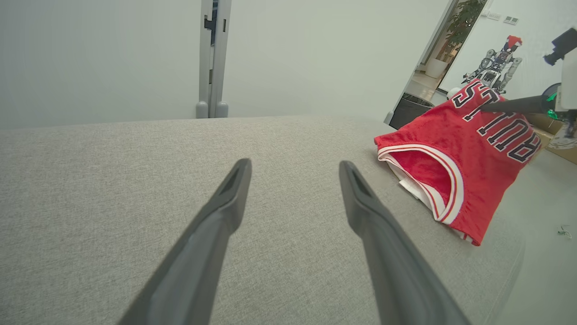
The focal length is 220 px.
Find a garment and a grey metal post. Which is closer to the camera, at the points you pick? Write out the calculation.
Garment: at (455, 167), depth ≈ 35.1 cm
Grey metal post: at (220, 60), depth ≈ 70.8 cm
Comparison: 35.1 < 70.8
Closer to the camera: garment
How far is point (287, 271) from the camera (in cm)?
21.1
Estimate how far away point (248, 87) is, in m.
0.804
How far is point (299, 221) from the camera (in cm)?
26.1
